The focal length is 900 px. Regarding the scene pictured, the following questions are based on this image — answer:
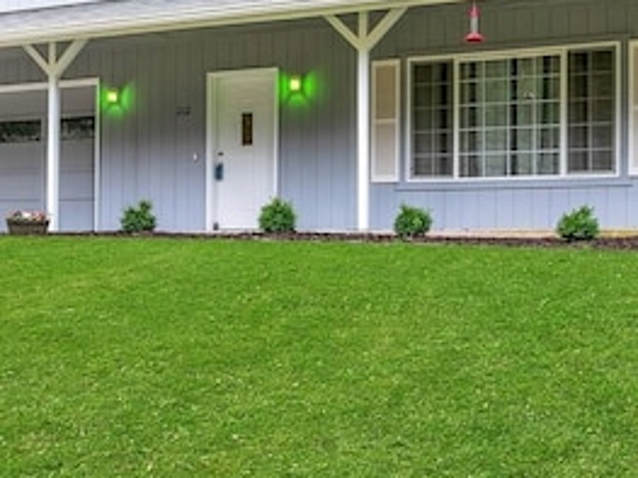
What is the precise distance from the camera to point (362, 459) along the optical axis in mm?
3600

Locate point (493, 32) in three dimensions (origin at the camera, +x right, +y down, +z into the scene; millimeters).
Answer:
(1964, -2321, 10183)

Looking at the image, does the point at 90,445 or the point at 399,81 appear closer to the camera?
the point at 90,445

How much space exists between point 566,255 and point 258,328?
3125 millimetres

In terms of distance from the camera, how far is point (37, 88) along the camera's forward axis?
12.7 m

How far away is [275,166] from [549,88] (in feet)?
11.4

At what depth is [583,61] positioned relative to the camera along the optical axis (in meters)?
9.95

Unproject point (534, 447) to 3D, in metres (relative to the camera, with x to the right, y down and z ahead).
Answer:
(0.86, 0.83, 3.61)

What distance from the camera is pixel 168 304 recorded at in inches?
239

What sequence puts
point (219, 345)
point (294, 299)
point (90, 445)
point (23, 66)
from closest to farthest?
point (90, 445), point (219, 345), point (294, 299), point (23, 66)

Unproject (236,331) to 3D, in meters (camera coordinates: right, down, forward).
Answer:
(-0.49, 0.55, 5.41)

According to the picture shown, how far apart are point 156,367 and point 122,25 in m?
6.72

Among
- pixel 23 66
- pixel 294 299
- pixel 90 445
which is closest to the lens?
pixel 90 445

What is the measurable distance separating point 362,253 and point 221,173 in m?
4.38

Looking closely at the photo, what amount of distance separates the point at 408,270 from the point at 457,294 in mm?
895

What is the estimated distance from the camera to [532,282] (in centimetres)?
629

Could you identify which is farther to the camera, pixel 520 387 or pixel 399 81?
pixel 399 81

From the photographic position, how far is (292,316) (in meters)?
5.66

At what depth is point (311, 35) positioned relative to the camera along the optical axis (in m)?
11.1

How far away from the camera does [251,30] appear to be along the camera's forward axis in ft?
37.5

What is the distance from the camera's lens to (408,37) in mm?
10565

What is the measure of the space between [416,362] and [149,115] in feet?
27.0

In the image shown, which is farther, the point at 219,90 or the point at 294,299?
the point at 219,90
